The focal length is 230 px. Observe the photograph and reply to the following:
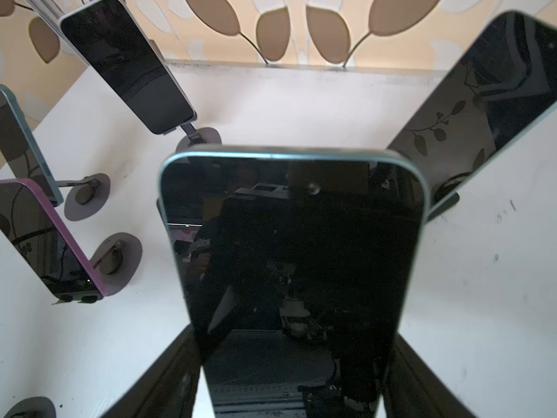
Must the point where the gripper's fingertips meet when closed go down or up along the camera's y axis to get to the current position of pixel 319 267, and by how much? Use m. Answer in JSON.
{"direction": "up", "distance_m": 0.032}

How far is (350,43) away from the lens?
0.396 m

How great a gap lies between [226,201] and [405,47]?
1.491 ft

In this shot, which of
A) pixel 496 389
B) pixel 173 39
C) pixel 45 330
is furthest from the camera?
pixel 173 39

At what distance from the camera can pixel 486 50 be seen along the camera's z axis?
0.533 feet

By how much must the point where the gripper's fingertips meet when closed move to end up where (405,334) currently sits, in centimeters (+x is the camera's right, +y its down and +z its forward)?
(12.6, 7.2, 14.0)

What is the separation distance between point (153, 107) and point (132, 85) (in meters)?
0.034

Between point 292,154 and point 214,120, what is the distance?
41.4 centimetres

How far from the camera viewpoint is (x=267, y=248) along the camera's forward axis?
6.9 cm

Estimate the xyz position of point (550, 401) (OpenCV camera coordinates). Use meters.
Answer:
(0.234, 0.155, 0.193)

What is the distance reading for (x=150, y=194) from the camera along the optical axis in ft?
1.285

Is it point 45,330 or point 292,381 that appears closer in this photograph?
point 292,381

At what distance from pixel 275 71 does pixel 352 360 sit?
46.9cm

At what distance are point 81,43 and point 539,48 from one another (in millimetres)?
411

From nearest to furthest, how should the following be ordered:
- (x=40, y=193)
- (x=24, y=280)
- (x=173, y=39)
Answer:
1. (x=40, y=193)
2. (x=24, y=280)
3. (x=173, y=39)

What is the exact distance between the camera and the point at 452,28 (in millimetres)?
327

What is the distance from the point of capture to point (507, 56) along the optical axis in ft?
0.504

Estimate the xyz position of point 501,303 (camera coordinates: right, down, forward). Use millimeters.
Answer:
(225, 89, 227)

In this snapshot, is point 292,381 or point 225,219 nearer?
point 225,219

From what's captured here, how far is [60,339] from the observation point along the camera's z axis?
0.326 meters

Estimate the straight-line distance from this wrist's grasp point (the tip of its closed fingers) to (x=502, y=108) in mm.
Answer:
207

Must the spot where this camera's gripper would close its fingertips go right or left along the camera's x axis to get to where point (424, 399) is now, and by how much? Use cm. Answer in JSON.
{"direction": "right", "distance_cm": 3.6}

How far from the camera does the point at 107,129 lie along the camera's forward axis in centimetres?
48.7

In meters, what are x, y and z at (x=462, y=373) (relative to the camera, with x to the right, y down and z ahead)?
(0.172, 0.144, 0.213)

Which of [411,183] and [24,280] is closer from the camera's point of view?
[411,183]

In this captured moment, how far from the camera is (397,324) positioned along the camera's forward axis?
0.074m

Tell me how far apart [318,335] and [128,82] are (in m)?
0.356
